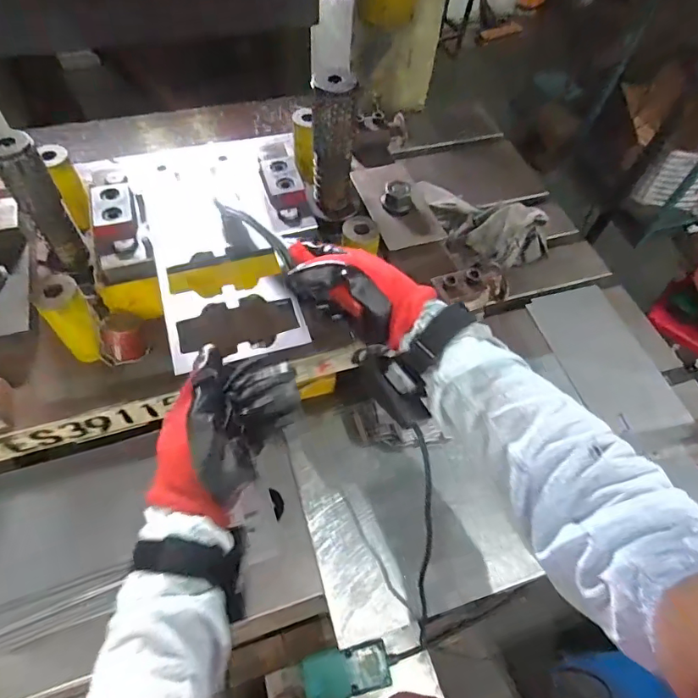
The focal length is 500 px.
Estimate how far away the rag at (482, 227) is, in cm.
79.6
